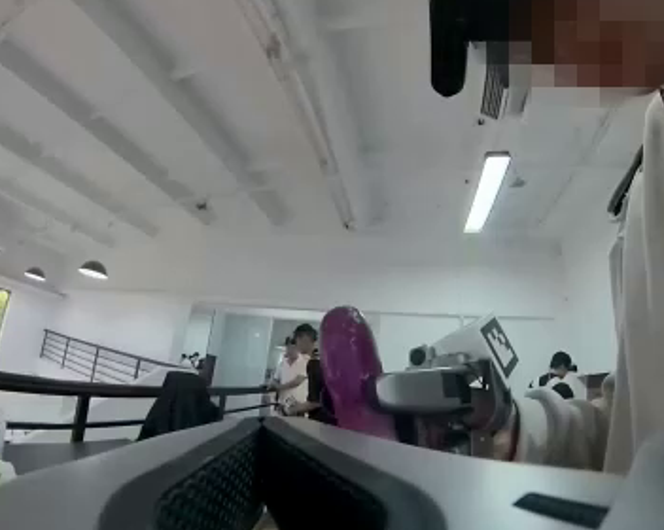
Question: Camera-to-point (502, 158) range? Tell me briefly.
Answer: 6.9 ft.

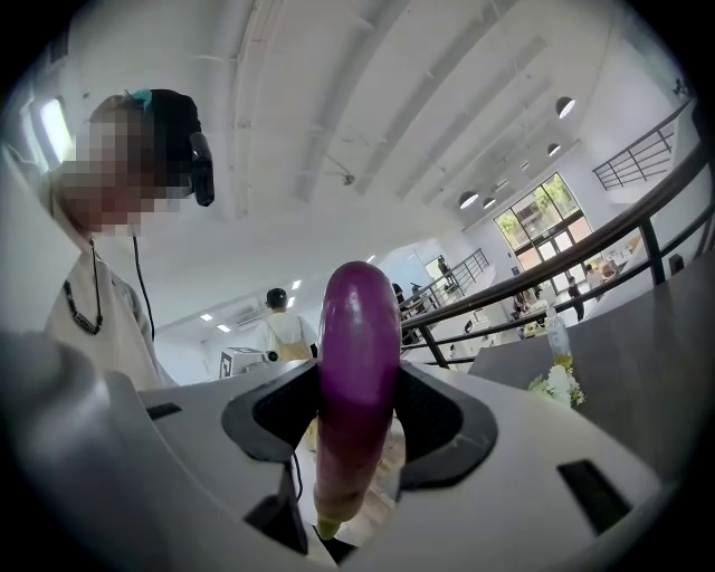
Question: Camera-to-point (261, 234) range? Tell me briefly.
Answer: 8.5 ft.

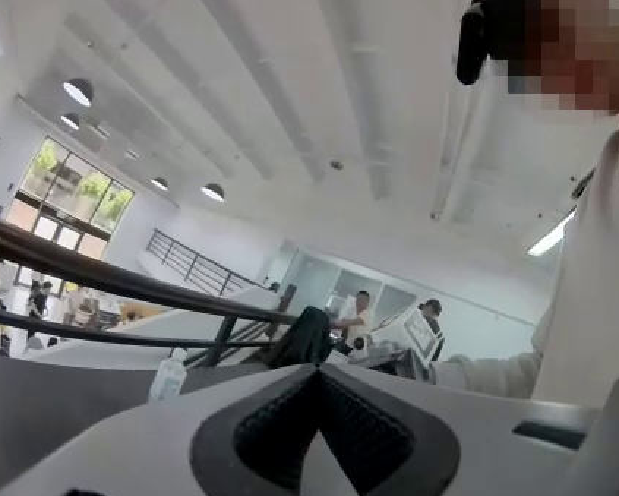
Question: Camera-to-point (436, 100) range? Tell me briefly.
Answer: 6.7 ft.

